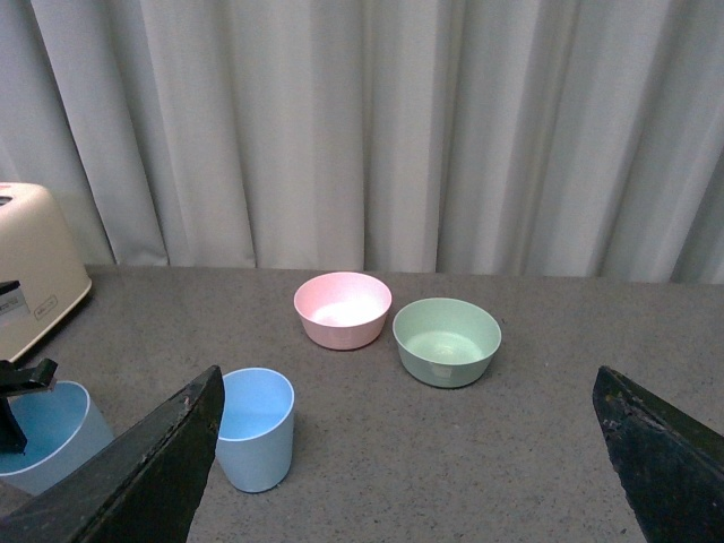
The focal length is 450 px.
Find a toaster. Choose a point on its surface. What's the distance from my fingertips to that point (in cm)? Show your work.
Where the fingertips would meet: pixel (398, 378), depth ≈ 10.0 cm
Toaster: pixel (43, 277), depth ≈ 54.8 cm
Forward = object depth - fingertip depth = 54.8 - 10.0 = 44.8 cm
Right of the fingertips ≈ -40.0 cm
Down from the fingertips ≈ -2.2 cm
Straight-line distance = √(forward² + right² + down²) = √(44.8² + (-40.0)² + (-2.2)²) = 60.1 cm
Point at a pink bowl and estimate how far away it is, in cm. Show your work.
Position in the image: (343, 306)
Edge pixels: (296, 310), (387, 310)
Apparent size = 387 - 296 = 91 px
True size ≈ 11.4 cm
Distance = focal length · true size / apparent size = 450 · 11.4 / 91 = 56.4 cm
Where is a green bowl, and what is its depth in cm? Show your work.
Position in the image: (448, 338)
Edge pixels: (397, 342), (500, 342)
Apparent size = 500 - 397 = 103 px
True size ≈ 11.6 cm
Distance = focal length · true size / apparent size = 450 · 11.6 / 103 = 50.7 cm
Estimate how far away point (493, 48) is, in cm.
56.8
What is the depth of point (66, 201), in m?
0.657
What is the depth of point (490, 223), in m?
0.679
